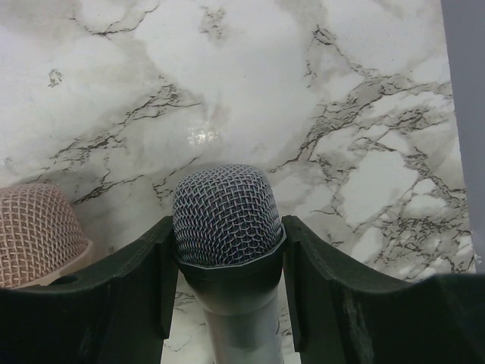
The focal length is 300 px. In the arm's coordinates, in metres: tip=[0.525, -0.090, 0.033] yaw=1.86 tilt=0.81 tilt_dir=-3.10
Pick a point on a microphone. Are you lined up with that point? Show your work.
Microphone: at (229, 231)
Where the gripper would land if lowered straight down: (232, 223)
Gap right in the picture ≈ -0.010 m
Gap up in the picture ≈ 0.006 m (measured in the arm's xy plane; from this camera angle, the point appears below the landing spot)
Picture right, in the arm's axes = (cos(yaw), sin(yaw)) = (cos(1.86), sin(1.86)) = (-0.285, 0.958)
Picture up, in the arm's axes = (-sin(yaw), cos(yaw)) = (-0.958, -0.285)
Move = gap right · picture right + gap up · picture up = -0.010 · (-0.285, 0.958) + 0.006 · (-0.958, -0.285) = (-0.003, -0.011) m
New position = tip + move = (0.525, -0.090) + (-0.003, -0.011) = (0.522, -0.101) m
Length of the move = √((-0.003)² + (-0.011)²) = 0.011 m
Lined up (within 0.02 m)? 0.011 < 0.02, so yes
